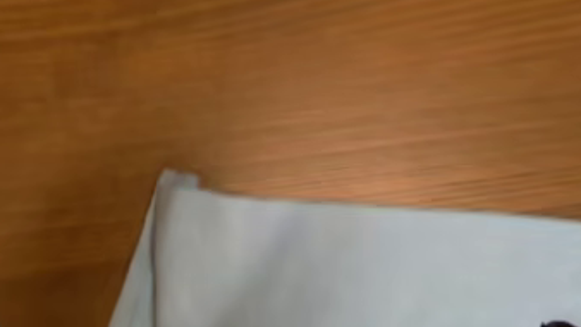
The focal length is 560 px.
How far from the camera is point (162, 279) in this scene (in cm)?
27.4

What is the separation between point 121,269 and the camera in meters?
0.273

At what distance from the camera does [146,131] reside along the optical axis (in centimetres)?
28.5

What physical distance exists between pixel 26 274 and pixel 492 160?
24.4cm

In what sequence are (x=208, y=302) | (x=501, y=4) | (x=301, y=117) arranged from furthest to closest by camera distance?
1. (x=501, y=4)
2. (x=301, y=117)
3. (x=208, y=302)

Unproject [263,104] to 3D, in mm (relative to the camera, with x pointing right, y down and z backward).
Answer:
(-14, -31, -294)

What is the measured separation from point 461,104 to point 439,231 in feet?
0.230

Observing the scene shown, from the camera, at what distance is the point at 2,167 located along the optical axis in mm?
275

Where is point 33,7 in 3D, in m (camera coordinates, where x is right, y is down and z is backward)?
(-0.138, -0.083, -0.290)

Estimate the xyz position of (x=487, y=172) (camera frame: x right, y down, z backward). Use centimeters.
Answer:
(10.4, 0.5, -30.0)

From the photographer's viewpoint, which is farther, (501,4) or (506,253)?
(501,4)

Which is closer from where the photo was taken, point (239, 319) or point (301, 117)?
point (239, 319)

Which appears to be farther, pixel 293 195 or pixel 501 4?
pixel 501 4

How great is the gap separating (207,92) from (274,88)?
1.40 inches

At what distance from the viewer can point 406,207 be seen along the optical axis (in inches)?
11.51

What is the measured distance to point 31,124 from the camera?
0.280 meters

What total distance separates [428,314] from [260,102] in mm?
137

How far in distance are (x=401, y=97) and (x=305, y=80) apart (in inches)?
2.07

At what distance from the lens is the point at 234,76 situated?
295 millimetres

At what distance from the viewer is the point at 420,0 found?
0.313 meters

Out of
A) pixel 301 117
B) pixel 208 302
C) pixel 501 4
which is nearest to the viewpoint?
pixel 208 302

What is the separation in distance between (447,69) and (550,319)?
0.456 feet

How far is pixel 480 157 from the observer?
0.301 m
